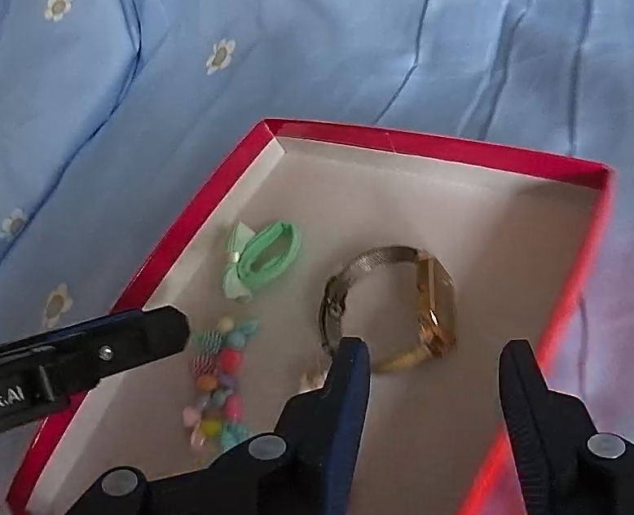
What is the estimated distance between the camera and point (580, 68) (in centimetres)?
23.4

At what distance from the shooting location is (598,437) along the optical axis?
0.074 meters

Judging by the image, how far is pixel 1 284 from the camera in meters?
0.518

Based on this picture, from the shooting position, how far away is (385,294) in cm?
21.6

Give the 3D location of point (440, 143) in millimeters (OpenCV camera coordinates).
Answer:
(56, -53, 223)

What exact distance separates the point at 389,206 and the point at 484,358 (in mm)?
97

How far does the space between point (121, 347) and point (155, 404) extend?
91 millimetres

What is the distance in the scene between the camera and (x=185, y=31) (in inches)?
23.00

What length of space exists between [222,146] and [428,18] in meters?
0.193

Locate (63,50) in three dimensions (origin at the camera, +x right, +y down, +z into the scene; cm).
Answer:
(-38.4, -28.2, 62.1)

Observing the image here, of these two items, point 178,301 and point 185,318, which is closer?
point 185,318

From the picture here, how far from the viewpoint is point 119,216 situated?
43.8cm

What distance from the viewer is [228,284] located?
9.60 inches

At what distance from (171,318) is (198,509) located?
12.4cm

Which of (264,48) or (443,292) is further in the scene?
(264,48)

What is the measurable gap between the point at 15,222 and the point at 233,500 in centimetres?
63.7

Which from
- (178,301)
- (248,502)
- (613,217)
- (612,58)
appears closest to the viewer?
(248,502)

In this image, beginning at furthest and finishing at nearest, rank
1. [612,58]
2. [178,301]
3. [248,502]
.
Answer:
[178,301]
[612,58]
[248,502]

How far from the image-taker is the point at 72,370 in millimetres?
147

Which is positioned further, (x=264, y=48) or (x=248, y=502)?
(x=264, y=48)

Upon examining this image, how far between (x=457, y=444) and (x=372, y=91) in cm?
26.9

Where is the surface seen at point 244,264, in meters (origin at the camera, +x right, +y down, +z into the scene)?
(-0.037, 0.004, 0.254)

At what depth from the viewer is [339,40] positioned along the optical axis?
0.407 metres
